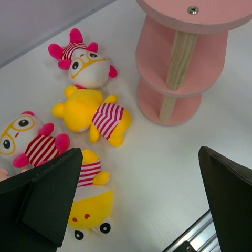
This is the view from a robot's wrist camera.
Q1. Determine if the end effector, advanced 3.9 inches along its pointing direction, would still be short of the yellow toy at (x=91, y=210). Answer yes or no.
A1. no

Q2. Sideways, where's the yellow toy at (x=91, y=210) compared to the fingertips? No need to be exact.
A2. left by 4 inches

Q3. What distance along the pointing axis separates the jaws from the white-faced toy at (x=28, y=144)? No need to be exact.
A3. 8 inches

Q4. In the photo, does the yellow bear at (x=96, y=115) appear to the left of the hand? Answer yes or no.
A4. yes

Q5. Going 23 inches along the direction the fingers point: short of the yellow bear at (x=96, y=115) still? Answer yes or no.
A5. no

